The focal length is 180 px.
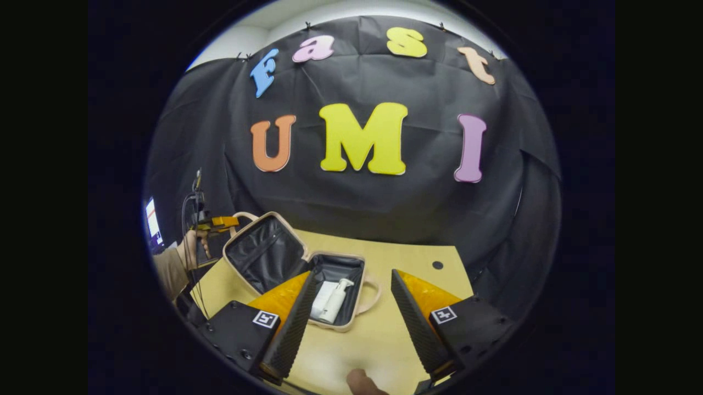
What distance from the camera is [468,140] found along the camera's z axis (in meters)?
0.565

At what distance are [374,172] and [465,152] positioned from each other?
415 millimetres

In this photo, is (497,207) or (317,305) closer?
(317,305)

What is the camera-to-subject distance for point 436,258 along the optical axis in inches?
28.62

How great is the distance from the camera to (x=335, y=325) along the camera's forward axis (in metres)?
0.432

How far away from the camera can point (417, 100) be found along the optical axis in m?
0.570

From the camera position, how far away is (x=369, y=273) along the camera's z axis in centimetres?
67.4

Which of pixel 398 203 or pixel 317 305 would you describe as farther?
pixel 398 203

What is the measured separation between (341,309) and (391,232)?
0.492 m

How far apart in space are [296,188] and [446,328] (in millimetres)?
931

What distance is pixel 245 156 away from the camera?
3.030 feet

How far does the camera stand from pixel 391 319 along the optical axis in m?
0.455

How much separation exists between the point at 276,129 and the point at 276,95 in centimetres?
24.1

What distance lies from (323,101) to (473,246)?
3.638 feet

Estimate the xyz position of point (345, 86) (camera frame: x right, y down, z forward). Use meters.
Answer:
(-0.006, -0.661, 0.629)

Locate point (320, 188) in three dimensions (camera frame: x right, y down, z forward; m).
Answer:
(-0.126, -0.144, 0.865)

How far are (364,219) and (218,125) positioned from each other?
117.3 centimetres

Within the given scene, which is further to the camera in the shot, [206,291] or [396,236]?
[396,236]

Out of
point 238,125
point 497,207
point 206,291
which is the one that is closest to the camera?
point 206,291

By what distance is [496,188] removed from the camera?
0.627 metres

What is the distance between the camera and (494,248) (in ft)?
2.449

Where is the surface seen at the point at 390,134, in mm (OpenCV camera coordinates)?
(180, -376, 666)

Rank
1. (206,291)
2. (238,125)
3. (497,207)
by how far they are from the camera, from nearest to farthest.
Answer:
(206,291) < (497,207) < (238,125)
